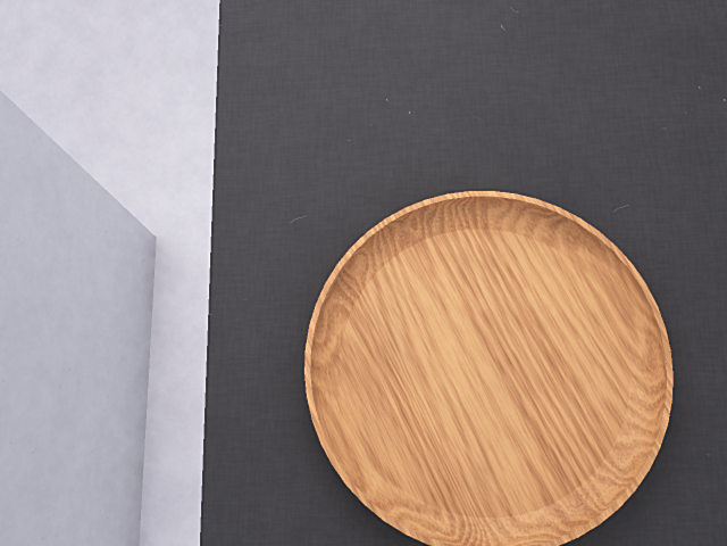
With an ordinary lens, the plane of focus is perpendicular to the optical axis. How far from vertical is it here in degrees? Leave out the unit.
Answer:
75
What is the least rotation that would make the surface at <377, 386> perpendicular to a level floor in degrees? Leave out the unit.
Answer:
90
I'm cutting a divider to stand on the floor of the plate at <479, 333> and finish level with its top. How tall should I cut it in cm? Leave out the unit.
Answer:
1.7
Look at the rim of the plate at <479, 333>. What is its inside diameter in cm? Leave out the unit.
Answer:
21.3
